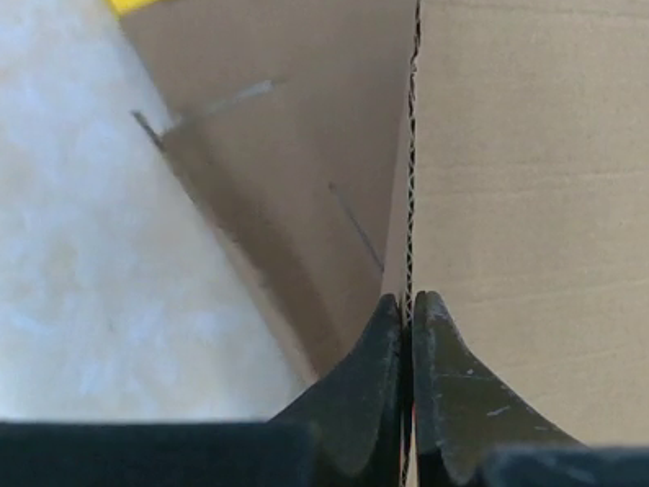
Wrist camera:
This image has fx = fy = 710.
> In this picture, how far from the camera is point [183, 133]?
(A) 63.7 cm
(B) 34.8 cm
B
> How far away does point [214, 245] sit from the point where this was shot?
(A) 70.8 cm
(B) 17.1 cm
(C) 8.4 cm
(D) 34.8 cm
D
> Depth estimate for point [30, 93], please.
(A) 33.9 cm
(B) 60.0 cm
A
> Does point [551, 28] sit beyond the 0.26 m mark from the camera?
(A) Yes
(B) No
B
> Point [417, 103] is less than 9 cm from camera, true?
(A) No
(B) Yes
A
